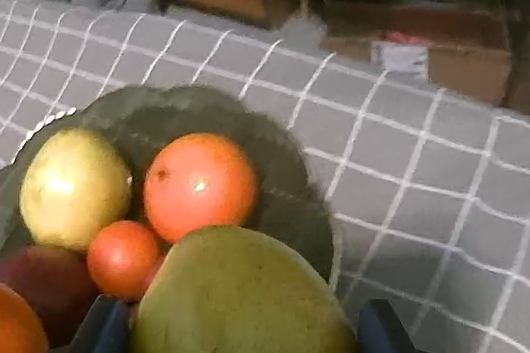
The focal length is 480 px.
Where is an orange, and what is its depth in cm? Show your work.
Position in the image: (199, 180)
Endpoints: (143, 199), (253, 169)
Apparent span = sqrt((253 - 143)^2 + (199 - 169)^2) = 114 px
Actual span ≈ 6.3 cm
Distance from the camera = focal length * actual span / apparent span = 480 * 6.3 / 114 = 26.5 cm
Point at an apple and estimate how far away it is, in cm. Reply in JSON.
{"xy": [51, 275], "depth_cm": 24.3}
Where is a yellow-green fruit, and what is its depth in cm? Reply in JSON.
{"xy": [243, 350], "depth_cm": 9.5}
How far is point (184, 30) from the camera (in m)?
0.36
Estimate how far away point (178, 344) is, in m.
0.10
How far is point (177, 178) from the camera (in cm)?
25.4
